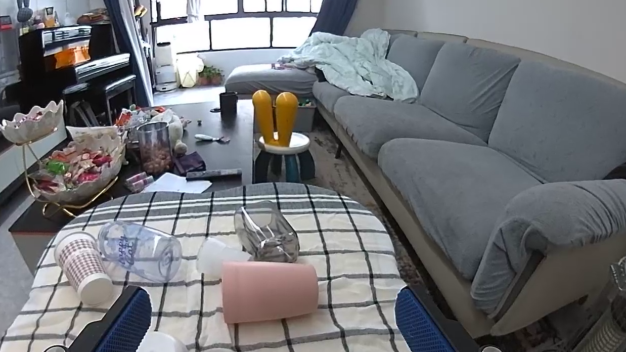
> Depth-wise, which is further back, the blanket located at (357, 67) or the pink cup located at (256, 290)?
blanket
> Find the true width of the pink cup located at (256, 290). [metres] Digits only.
0.065
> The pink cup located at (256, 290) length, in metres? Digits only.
0.104
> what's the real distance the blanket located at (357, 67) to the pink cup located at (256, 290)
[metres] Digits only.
2.135
